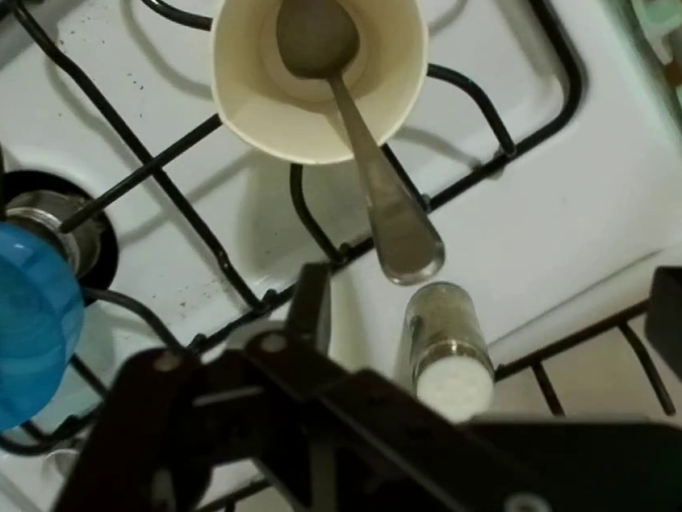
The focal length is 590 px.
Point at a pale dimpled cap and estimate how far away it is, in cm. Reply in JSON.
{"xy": [455, 379], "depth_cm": 29.2}
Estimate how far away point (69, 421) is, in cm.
40.4
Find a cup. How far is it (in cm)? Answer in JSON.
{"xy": [276, 107], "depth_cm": 27.7}
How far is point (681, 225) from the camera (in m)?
0.358
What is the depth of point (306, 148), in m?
0.248
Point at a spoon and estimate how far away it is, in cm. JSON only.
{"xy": [319, 38], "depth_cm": 29.5}
